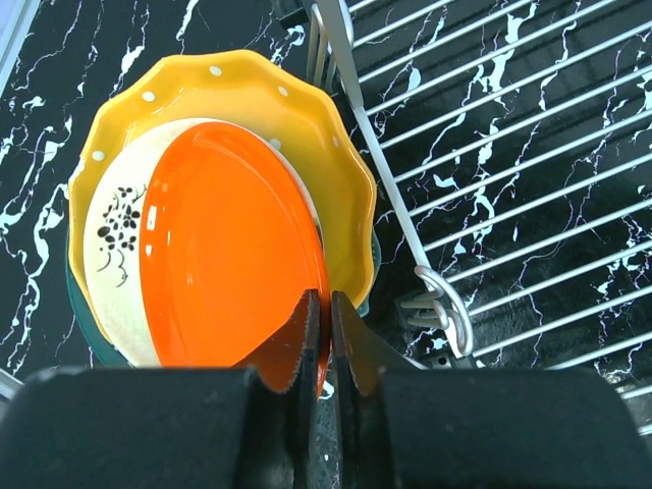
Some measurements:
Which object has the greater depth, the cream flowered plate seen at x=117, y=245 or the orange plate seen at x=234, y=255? cream flowered plate
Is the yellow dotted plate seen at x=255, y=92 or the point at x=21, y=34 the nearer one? yellow dotted plate seen at x=255, y=92
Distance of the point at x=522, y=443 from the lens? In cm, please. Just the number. 3.0
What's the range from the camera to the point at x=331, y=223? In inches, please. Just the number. 8.6
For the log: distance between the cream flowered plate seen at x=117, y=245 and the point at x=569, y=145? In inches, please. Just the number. 12.1
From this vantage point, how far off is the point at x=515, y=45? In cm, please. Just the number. 28.4
